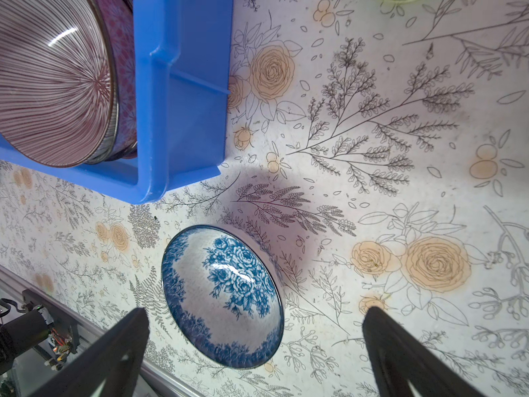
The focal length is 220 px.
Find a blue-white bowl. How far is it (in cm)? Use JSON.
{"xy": [223, 293], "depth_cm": 22.9}
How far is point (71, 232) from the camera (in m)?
0.378
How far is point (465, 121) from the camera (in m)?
0.138
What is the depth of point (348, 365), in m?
0.202
